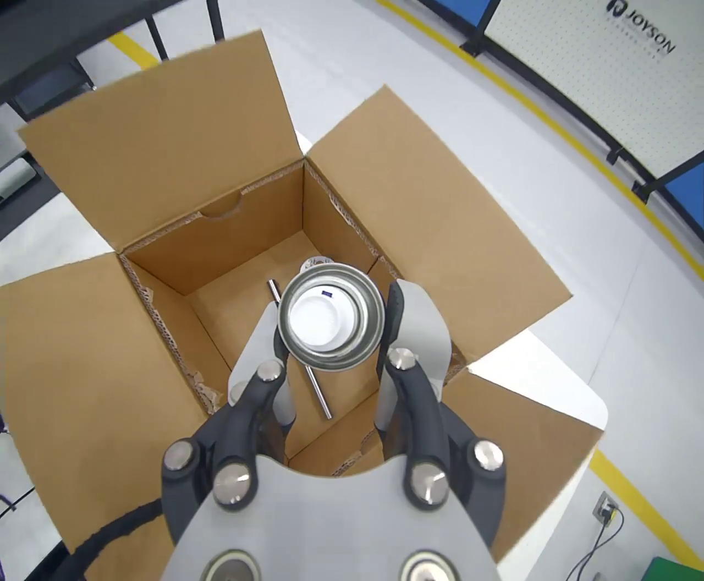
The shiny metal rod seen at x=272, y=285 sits 40.9 cm from the camera.
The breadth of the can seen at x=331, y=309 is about 3.9 cm.
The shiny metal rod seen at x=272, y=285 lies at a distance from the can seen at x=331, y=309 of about 33.6 cm.
